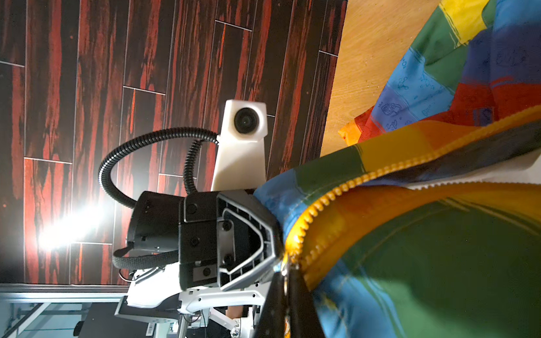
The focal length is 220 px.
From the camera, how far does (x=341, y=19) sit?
2.295 ft

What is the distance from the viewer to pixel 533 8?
6.68 inches

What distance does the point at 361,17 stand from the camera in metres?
0.530

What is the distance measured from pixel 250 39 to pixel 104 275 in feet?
2.753

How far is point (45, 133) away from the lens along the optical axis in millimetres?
640

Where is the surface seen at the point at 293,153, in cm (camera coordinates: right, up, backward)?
(8.5, 5.4, -76.7)

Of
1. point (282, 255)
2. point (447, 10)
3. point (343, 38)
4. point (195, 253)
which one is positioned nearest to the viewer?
point (282, 255)

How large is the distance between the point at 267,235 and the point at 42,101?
2.689 ft

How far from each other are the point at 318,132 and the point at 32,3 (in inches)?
33.32

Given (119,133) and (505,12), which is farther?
(119,133)

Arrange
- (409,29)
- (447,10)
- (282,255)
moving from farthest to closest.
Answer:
(409,29) → (447,10) → (282,255)

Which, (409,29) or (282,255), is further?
(409,29)

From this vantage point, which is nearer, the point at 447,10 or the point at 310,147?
the point at 447,10

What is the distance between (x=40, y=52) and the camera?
1.969 feet

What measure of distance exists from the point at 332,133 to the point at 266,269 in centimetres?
55.9

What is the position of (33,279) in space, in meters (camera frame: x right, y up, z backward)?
(-0.702, -0.306, -0.716)

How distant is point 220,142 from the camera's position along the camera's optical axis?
0.611 feet

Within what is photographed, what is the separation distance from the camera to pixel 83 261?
2.385 ft

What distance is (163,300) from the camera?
437 millimetres

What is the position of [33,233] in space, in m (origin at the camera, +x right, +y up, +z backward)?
(-0.685, -0.171, -0.689)

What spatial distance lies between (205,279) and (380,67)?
47.6 centimetres

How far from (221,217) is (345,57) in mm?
595

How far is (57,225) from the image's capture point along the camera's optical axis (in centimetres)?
69.4
